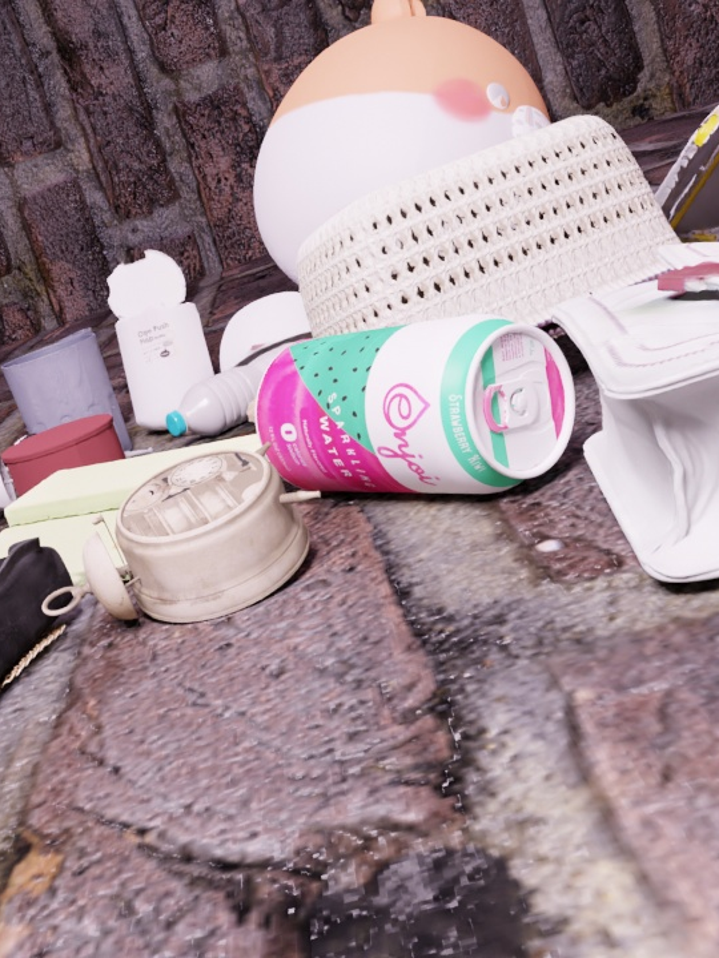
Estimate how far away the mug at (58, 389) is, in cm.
105.6
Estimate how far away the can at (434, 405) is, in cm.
64.5
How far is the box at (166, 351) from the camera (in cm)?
107.5
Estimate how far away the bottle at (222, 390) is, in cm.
99.1
